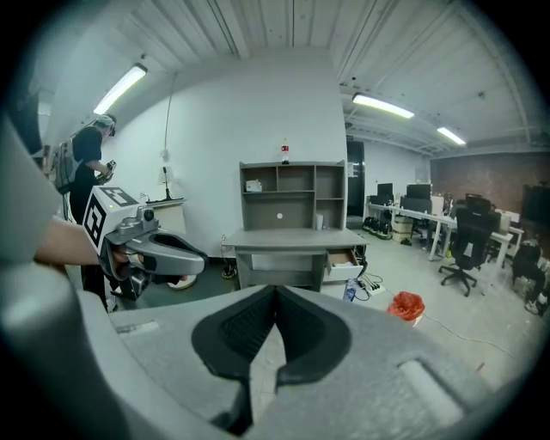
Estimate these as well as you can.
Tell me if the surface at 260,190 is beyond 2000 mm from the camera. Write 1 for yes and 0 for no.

0

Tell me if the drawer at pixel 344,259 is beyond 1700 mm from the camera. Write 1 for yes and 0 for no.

0

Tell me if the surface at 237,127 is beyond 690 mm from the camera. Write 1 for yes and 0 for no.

1

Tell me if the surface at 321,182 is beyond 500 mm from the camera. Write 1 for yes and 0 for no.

1

